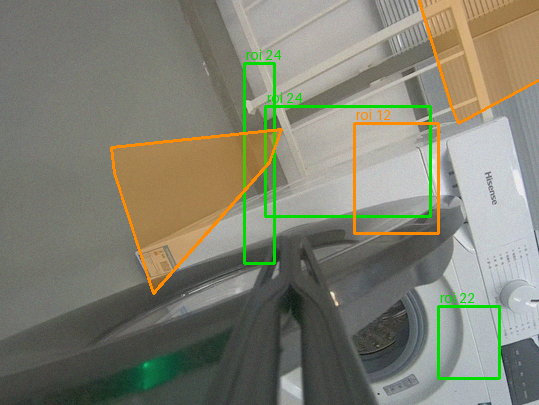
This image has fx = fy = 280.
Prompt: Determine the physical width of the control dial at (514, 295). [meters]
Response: 0.062 m

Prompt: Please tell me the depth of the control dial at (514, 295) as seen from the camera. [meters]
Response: 0.439 m

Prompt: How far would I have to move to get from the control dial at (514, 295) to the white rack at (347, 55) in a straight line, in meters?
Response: 1.028 m

